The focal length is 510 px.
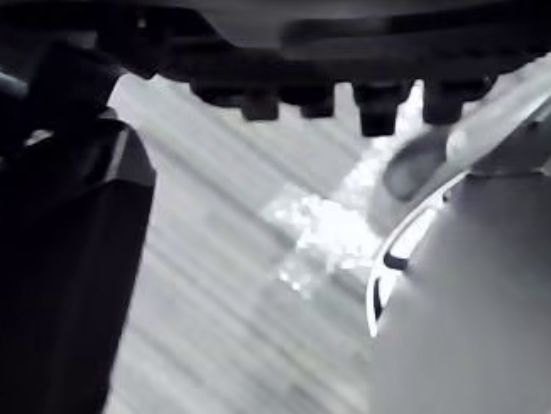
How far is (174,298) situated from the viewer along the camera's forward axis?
745 millimetres

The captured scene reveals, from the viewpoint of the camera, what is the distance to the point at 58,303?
11.7 cm

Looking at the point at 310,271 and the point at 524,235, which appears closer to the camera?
the point at 524,235

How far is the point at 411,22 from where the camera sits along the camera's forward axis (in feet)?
0.20

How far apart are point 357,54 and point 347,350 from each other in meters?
0.69

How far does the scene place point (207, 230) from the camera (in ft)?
2.34

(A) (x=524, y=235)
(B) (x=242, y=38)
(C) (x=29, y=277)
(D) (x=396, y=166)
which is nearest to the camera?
(B) (x=242, y=38)

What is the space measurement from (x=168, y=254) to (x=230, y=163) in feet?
0.52

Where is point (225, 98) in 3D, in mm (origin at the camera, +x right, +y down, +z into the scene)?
(-9, -19, 90)

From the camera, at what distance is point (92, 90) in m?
0.10

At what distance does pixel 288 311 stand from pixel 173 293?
16.4 centimetres

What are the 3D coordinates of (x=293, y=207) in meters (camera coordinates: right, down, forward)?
(0.023, -0.001, 0.684)

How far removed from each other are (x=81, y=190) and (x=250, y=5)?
0.230 feet

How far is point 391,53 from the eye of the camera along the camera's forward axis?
0.235 ft

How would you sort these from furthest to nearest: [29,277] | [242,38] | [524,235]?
[524,235] → [29,277] → [242,38]

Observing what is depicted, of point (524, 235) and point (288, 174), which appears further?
point (288, 174)

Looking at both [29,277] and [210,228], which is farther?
[210,228]

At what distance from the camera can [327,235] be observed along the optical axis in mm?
688

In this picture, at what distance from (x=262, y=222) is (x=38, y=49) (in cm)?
61.2

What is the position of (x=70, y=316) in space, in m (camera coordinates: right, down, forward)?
(-0.046, 0.024, 0.121)

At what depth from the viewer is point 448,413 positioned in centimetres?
15.4

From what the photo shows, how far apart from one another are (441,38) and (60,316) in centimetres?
9.9

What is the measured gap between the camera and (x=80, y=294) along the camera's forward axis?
0.12 m
